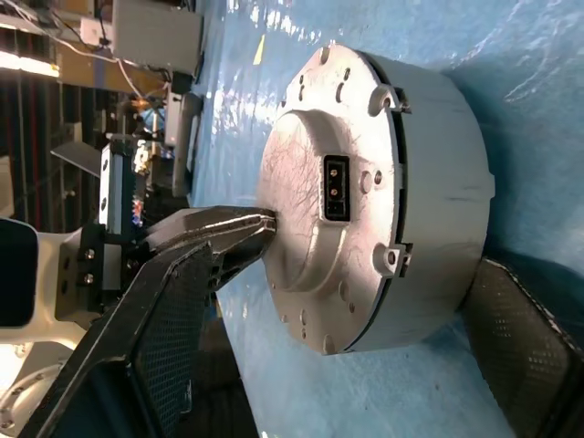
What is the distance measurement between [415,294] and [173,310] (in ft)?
0.17

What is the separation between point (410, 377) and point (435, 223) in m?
0.06

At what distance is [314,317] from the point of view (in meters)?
0.11

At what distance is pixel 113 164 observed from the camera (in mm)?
163

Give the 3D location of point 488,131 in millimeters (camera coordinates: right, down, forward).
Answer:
(51, -23, 91)

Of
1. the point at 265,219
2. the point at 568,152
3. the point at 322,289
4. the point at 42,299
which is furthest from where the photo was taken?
the point at 42,299

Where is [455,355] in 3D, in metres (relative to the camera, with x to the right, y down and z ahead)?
(0.045, 0.036, 0.097)

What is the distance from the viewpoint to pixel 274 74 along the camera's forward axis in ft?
0.83

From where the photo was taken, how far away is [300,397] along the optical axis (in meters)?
0.18

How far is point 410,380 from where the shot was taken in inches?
4.40

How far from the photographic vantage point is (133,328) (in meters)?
0.06

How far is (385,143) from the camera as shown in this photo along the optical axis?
77 mm

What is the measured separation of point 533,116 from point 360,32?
91 millimetres

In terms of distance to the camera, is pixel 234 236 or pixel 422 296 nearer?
pixel 422 296

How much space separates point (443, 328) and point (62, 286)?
148 millimetres

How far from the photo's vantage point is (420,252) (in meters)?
0.08

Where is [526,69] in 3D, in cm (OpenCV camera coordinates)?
(5.5, -3.5, 8.1)

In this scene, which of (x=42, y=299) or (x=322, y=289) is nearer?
(x=322, y=289)

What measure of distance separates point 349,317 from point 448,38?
8.5 cm

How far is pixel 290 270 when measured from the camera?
4.23 inches

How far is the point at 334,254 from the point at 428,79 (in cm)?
4.9

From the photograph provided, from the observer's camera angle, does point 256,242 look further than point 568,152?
Yes

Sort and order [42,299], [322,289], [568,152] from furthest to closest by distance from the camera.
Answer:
[42,299], [322,289], [568,152]
